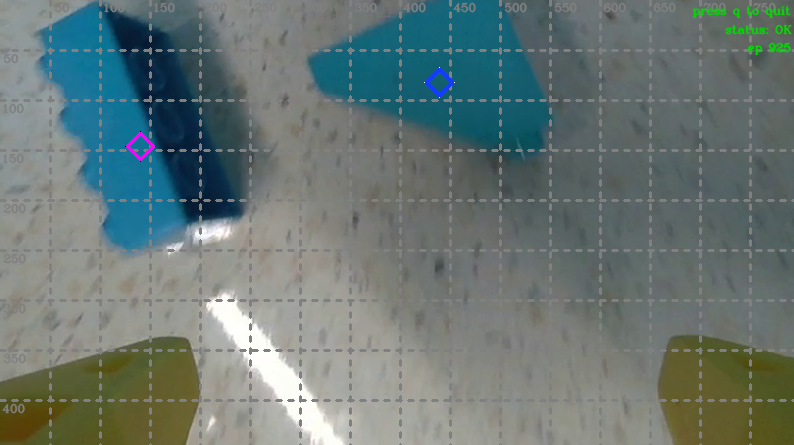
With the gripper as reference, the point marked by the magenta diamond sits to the left.
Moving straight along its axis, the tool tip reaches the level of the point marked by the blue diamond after 56 mm.
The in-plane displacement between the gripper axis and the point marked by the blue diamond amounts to 3 mm to the right and 31 mm up.
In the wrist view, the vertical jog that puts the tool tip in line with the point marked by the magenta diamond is 14 mm up.
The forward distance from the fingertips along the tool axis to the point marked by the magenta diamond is 56 mm.
